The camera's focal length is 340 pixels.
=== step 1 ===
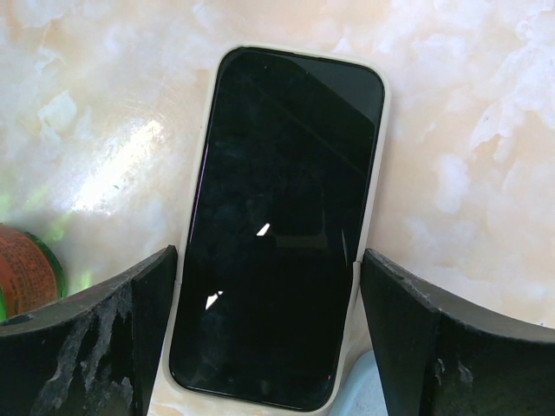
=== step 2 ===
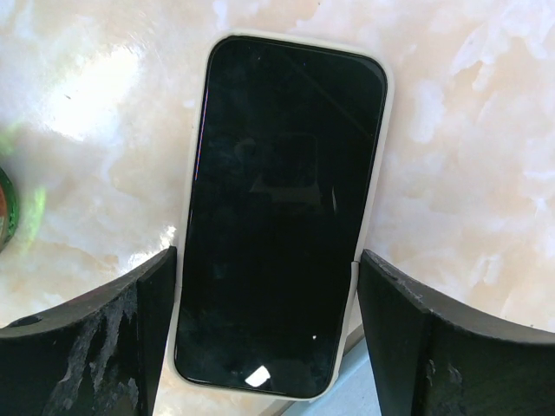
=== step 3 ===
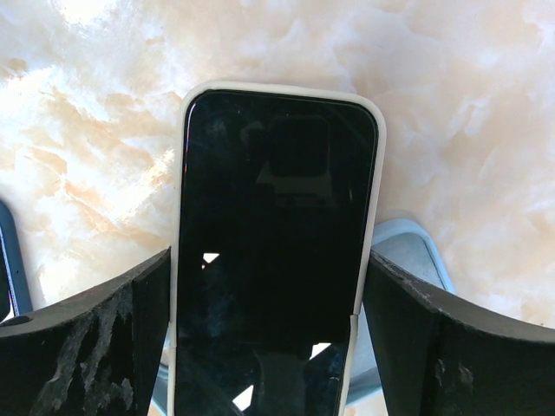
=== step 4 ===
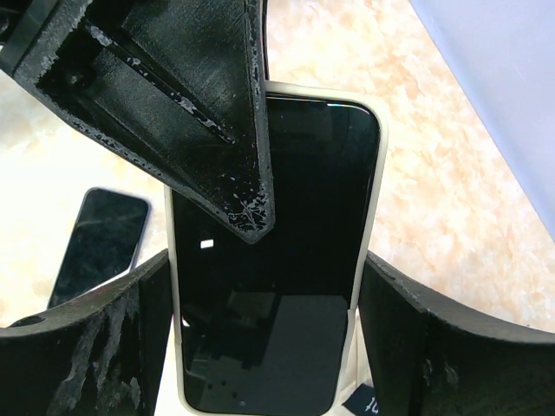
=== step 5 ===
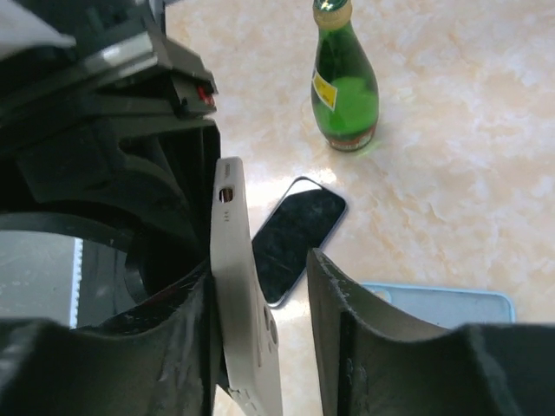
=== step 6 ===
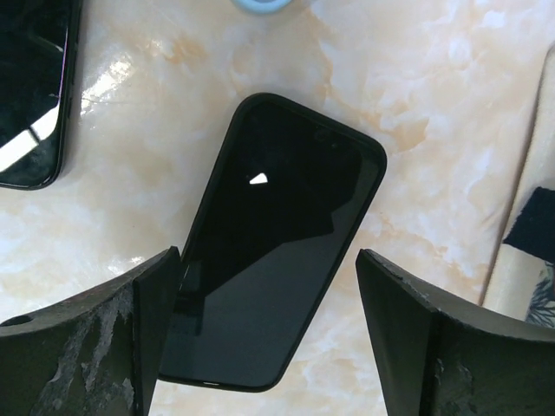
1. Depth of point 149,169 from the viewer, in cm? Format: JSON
{"value_cm": 14.5}
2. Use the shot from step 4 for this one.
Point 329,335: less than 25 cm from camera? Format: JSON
{"value": true}
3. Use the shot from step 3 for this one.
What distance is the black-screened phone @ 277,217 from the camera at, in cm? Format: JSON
{"value_cm": 12.8}
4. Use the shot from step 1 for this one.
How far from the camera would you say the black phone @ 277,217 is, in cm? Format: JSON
{"value_cm": 14.1}
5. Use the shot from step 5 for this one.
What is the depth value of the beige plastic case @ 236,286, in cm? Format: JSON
{"value_cm": 11.3}
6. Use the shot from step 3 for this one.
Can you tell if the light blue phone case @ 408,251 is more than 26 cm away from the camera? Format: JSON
{"value": false}
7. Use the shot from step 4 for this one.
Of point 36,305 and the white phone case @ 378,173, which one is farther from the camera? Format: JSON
{"value": "point 36,305"}
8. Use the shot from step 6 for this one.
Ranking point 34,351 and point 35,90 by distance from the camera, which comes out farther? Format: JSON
{"value": "point 35,90"}
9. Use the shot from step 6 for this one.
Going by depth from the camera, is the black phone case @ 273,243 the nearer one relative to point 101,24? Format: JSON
{"value": false}
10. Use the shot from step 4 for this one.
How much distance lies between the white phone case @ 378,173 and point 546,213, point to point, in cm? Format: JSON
{"value_cm": 55.7}
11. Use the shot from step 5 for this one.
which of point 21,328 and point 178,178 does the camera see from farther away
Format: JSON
{"value": "point 178,178"}
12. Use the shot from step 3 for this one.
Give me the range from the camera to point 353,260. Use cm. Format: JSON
{"value_cm": 13.2}
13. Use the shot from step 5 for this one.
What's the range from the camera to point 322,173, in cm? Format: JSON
{"value_cm": 40.6}
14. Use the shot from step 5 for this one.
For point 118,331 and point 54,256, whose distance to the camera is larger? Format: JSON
{"value": "point 54,256"}
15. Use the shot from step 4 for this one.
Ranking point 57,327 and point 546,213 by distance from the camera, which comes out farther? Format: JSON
{"value": "point 546,213"}
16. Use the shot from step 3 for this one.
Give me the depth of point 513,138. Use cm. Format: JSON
{"value_cm": 13.9}
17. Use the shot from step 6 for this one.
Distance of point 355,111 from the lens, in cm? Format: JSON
{"value_cm": 15.9}
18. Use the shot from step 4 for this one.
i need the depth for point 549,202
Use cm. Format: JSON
{"value_cm": 51.3}
